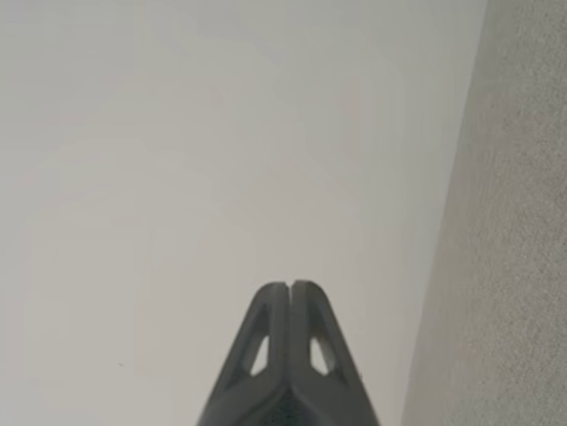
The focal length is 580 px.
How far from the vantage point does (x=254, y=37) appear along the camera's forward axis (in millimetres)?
560

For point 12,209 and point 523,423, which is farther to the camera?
point 12,209

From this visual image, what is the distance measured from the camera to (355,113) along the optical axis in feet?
1.952

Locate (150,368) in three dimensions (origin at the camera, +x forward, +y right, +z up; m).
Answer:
(0.663, -0.155, -0.180)

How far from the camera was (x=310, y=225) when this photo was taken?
0.636 m

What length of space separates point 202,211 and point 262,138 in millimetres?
101

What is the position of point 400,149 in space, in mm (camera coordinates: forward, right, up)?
(613, 121, 66)

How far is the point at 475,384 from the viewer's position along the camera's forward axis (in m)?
0.301

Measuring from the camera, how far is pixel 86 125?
0.575m

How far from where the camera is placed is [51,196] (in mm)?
597

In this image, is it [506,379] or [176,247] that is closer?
[506,379]

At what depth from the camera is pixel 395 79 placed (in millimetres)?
584

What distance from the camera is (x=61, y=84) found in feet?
1.840

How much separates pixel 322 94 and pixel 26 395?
1.603 feet

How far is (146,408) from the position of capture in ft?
2.231

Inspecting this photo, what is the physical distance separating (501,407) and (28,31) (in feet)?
1.655

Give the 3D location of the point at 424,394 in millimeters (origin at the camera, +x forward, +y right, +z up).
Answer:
(401, 99, -127)

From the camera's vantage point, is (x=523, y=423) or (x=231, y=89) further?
(x=231, y=89)

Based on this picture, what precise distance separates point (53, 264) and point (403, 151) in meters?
0.390

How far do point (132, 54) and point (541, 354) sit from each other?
457 mm

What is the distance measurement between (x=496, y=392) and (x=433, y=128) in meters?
0.378
